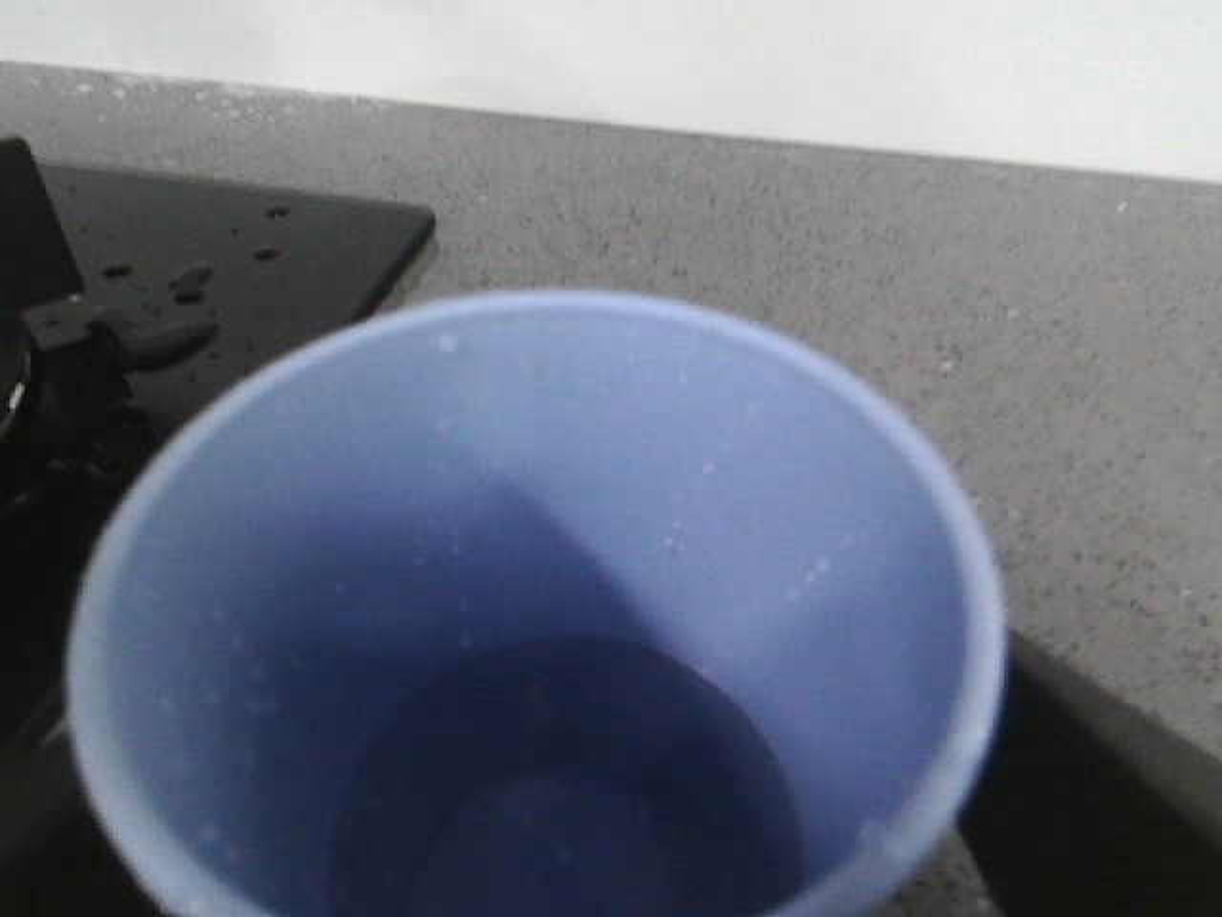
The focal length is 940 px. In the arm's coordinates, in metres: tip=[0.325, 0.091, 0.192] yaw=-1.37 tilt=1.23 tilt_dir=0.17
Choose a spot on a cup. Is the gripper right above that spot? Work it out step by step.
Cup: at (527, 602)
Spot straight below the gripper: (616, 817)
Gap right in the image ≈ -0.014 m
Gap up in the image ≈ 0.027 m
Image right, in the arm's axes = (cos(yaw), sin(yaw)) = (cos(-1.37), sin(-1.37)) = (0.199, -0.980)
Image up, in the arm's axes = (-sin(yaw), cos(yaw)) = (0.980, 0.199)
Move = gap right × image right + gap up × image up = -0.014 × (0.199, -0.980) + 0.027 × (0.980, 0.199) = (0.024, 0.019) m
Target = tip + move = (0.325, 0.091) + (0.024, 0.019) = (0.349, 0.110) m
Length of the move = √(0.024² + 0.019²) = 0.031 m
Lined up (within 0.02 m)? 0.031 ≥ 0.02, so no
